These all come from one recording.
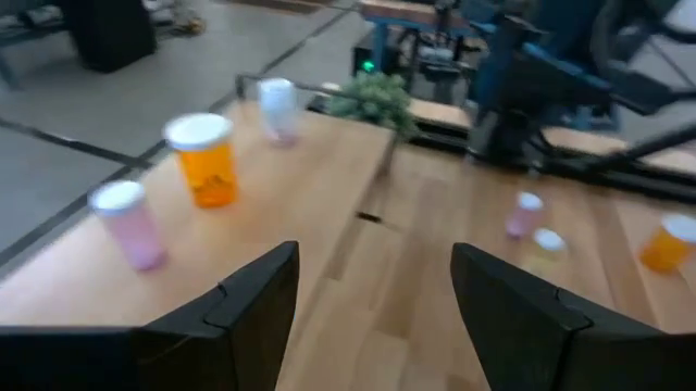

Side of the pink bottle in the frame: left.
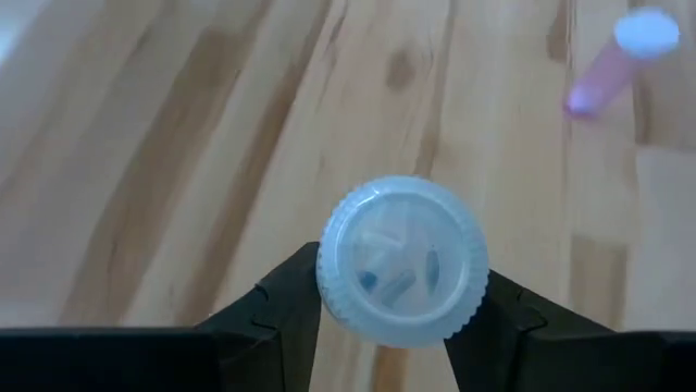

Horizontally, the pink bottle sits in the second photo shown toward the right.
